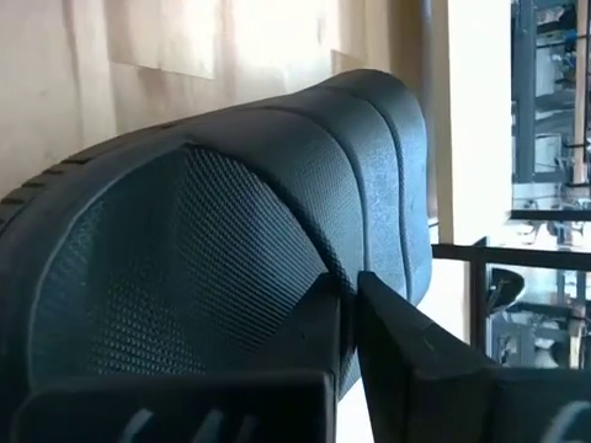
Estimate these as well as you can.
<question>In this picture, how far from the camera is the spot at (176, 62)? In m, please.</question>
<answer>0.152 meters</answer>
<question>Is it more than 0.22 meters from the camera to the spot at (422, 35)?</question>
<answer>yes</answer>
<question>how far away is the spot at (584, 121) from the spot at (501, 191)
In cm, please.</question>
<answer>284.4 centimeters</answer>
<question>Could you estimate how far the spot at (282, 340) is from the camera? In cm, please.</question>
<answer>6.8 centimeters</answer>
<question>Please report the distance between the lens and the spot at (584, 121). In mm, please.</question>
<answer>2548 millimeters</answer>
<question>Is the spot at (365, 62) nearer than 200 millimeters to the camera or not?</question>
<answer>no</answer>
